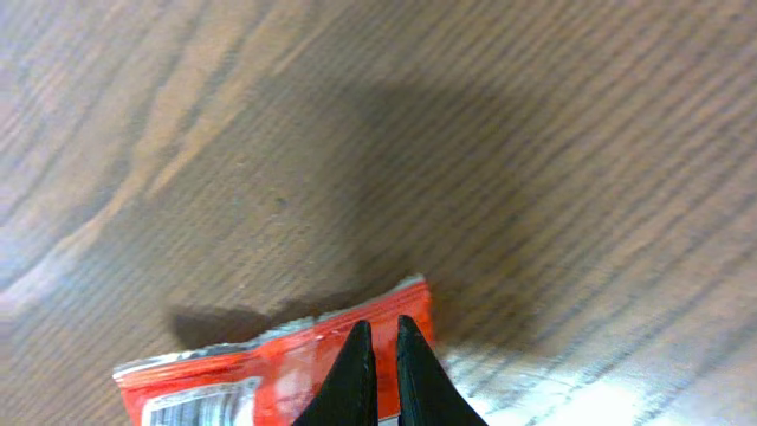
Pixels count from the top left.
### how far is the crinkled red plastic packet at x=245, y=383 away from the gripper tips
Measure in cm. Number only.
7.2

